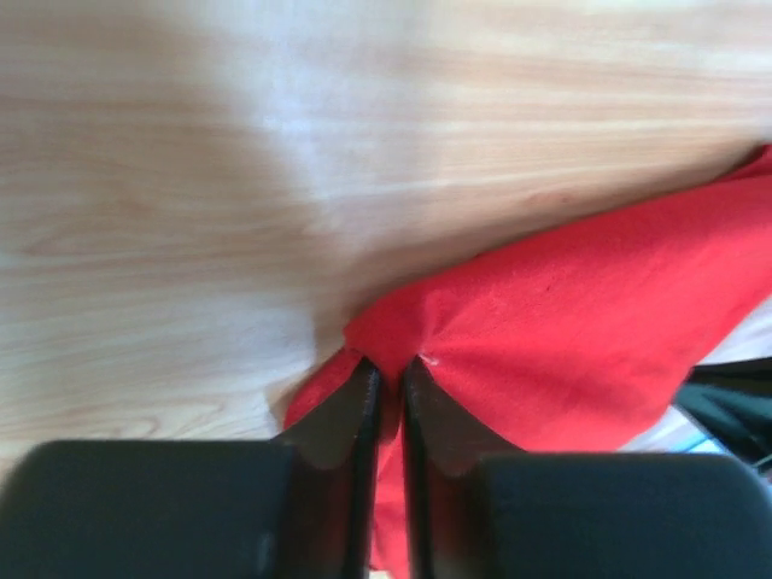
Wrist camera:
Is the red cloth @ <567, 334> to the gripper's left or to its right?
The answer is right.
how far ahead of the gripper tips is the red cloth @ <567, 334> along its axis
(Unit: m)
About 0.032 m along the axis.
